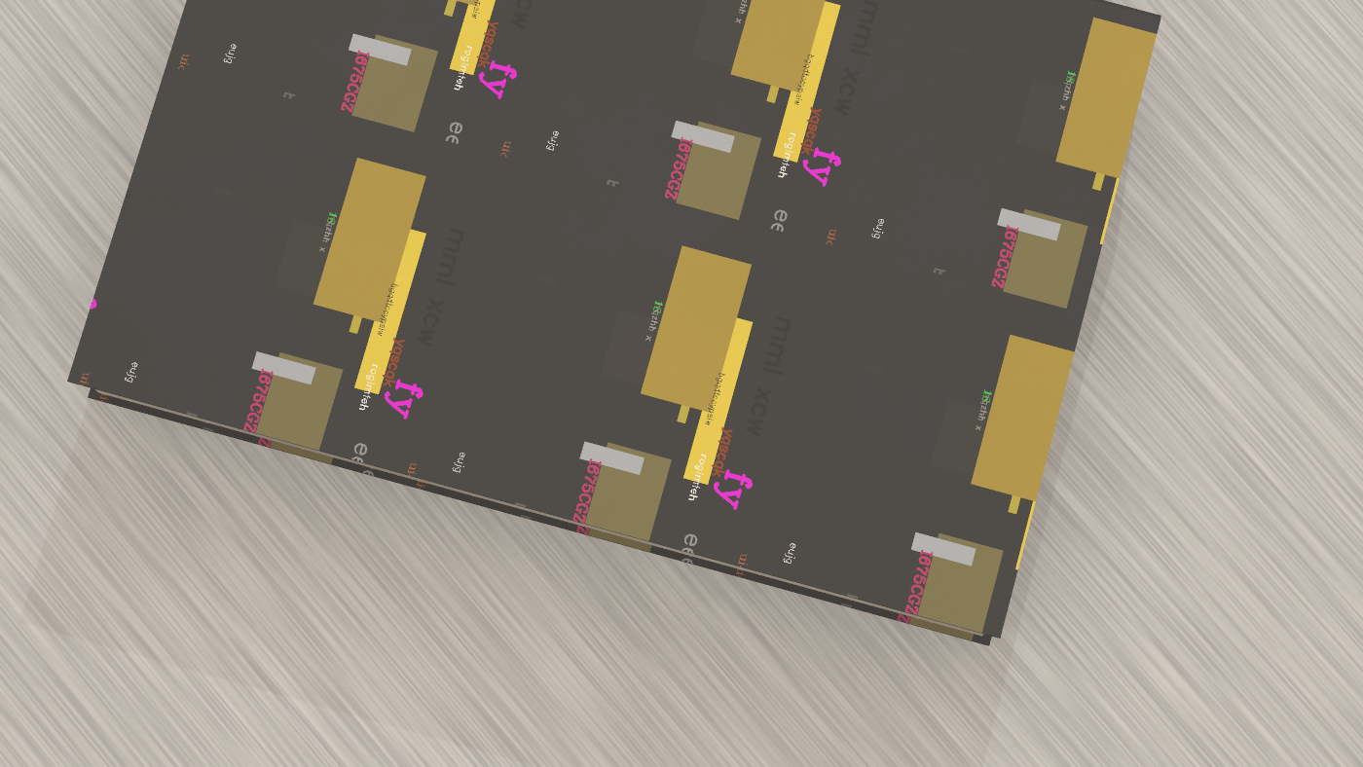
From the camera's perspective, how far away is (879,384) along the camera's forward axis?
0.597m

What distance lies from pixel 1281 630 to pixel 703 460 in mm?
125

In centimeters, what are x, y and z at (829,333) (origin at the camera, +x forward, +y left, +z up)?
(59.9, -3.0, 1.0)

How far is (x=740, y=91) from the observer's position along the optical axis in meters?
0.607

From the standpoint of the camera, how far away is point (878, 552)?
592 mm

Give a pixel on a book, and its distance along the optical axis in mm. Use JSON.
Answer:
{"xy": [642, 266], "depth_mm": 601}

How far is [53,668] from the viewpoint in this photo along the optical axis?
61.0cm

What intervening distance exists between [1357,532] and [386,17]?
0.743ft

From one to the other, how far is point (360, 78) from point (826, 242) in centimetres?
10.1

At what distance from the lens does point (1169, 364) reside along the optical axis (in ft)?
2.035

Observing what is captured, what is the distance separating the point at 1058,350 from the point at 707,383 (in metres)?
0.071

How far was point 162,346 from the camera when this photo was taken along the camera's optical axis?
59.8cm

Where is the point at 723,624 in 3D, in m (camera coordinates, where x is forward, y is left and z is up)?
(0.612, -0.009, -0.050)

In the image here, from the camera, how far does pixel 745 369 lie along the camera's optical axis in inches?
23.53

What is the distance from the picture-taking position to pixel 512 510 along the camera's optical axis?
614 mm
